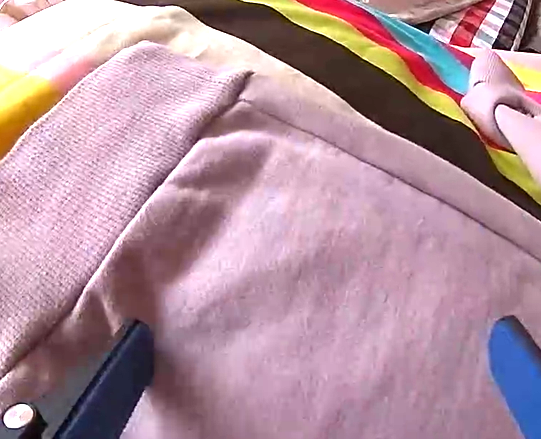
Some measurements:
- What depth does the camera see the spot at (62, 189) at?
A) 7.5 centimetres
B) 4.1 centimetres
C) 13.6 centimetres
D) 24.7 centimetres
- C
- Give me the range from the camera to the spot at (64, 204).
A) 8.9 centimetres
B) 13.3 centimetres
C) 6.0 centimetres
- B
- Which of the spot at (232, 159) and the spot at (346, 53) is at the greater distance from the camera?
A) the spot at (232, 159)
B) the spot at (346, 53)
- B
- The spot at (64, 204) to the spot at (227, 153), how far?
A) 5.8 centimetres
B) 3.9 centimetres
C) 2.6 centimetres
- A
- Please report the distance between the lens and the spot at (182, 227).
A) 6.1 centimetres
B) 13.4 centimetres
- B
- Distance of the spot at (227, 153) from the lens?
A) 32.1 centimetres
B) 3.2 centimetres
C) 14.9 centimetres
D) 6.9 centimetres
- C
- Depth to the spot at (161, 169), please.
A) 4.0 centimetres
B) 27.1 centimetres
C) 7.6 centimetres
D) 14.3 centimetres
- D
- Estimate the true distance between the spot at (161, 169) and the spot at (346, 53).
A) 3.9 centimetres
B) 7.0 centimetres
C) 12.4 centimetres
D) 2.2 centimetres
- C
